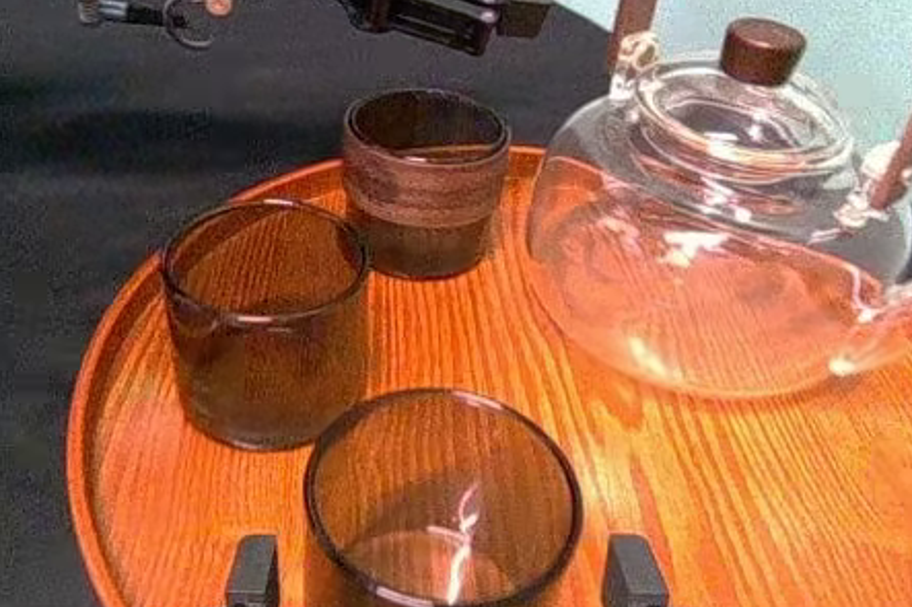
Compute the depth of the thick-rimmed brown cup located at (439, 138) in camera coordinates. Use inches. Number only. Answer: 14.8
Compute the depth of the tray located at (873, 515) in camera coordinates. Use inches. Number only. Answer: 10.6
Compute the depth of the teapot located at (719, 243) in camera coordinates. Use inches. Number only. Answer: 10.8
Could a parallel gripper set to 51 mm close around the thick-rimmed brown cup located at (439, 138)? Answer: no
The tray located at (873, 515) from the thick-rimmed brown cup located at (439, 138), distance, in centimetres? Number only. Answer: 23.2
